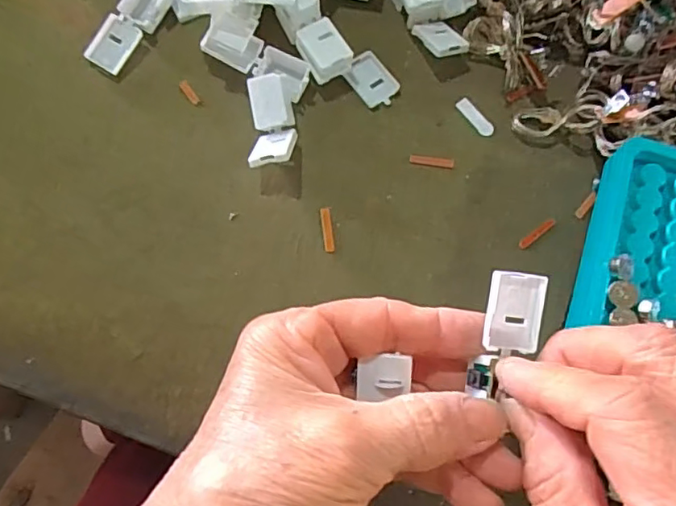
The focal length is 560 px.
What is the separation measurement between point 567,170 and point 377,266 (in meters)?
0.11

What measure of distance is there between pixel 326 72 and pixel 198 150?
7.5cm

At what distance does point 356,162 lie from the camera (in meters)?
0.28

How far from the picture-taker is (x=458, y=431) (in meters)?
0.18

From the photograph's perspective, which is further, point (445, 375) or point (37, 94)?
point (37, 94)

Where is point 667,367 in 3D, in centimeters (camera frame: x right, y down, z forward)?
(9.1, 3.2, 16.2)

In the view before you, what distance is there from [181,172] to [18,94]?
0.09 meters

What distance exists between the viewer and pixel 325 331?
0.614ft

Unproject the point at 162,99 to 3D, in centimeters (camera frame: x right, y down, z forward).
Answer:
(-9.1, -7.9, 28.4)

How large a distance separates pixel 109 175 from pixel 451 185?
170mm

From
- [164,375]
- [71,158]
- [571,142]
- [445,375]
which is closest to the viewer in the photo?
[445,375]

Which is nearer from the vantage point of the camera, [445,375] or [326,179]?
[445,375]

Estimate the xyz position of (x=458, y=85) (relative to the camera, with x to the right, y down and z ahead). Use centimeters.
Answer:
(6.3, -8.8, 30.1)

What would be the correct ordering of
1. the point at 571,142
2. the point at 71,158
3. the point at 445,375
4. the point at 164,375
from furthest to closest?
the point at 571,142 → the point at 71,158 → the point at 164,375 → the point at 445,375

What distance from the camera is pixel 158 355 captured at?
0.814 feet

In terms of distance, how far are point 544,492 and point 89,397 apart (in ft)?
0.61

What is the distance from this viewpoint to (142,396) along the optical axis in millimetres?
243

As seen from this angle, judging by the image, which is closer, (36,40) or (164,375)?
(164,375)

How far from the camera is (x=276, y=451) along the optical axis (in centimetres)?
15.8

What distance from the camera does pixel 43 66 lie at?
0.908 ft

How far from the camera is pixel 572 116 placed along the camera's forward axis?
29.5 centimetres

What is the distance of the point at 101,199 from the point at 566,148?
0.23 m

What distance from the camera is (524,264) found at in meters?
0.28
